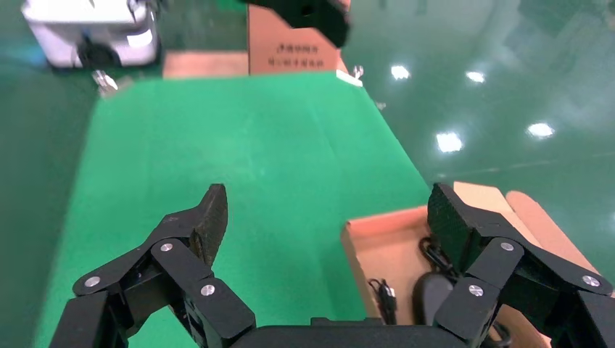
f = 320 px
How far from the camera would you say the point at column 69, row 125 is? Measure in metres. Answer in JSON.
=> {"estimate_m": 1.640}
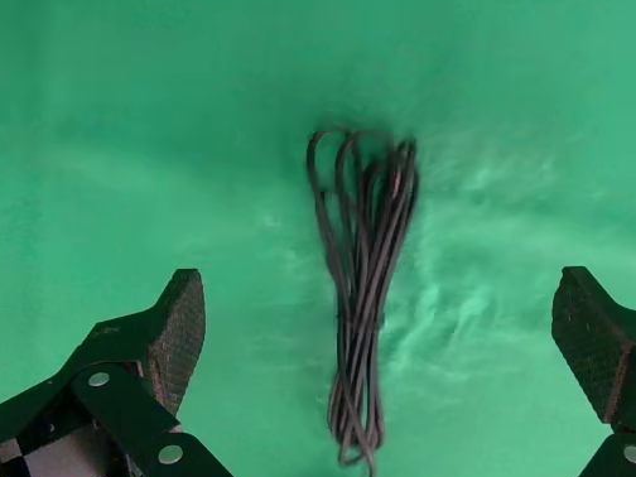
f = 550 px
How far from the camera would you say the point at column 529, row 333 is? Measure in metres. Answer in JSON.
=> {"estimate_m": 0.233}
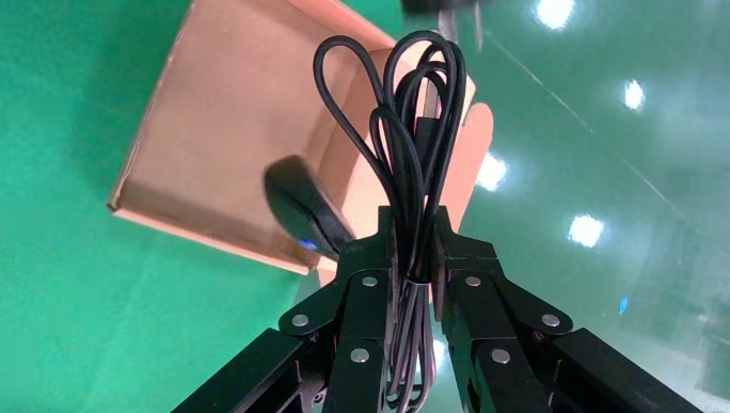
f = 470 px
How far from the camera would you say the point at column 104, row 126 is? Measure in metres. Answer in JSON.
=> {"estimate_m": 0.368}
